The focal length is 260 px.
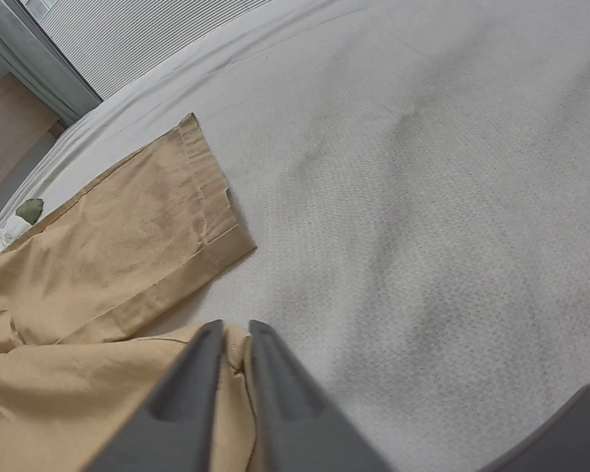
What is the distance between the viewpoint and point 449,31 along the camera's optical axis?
17.6cm

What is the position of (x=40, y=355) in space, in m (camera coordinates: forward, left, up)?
(0.100, 0.141, -0.080)

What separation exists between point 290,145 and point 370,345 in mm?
132

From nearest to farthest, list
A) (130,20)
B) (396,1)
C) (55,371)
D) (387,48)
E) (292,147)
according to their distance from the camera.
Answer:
(55,371), (292,147), (387,48), (396,1), (130,20)

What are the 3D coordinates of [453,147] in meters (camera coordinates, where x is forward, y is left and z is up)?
(0.120, -0.083, 0.041)

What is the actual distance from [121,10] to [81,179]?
1.01 m

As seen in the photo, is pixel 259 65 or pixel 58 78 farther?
pixel 58 78

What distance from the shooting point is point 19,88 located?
0.65 metres

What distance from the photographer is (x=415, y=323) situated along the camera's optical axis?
0.286 feet

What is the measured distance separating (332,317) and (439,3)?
1.150ft

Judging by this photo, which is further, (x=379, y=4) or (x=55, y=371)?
(x=379, y=4)

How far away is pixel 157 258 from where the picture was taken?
0.482 feet

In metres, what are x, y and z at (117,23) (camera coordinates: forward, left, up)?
(0.707, 0.749, 0.931)

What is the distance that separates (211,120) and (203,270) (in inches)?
7.52

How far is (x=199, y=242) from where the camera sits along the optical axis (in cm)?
13.7

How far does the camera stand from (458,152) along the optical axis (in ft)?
0.38

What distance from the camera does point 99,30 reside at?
0.71 meters

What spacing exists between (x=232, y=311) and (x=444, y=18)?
1.040 ft

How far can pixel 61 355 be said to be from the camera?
0.319 feet

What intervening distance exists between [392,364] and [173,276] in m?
0.10

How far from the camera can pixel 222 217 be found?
13.6 centimetres

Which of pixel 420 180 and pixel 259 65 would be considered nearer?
pixel 420 180

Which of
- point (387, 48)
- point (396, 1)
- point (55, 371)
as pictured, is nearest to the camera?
point (55, 371)
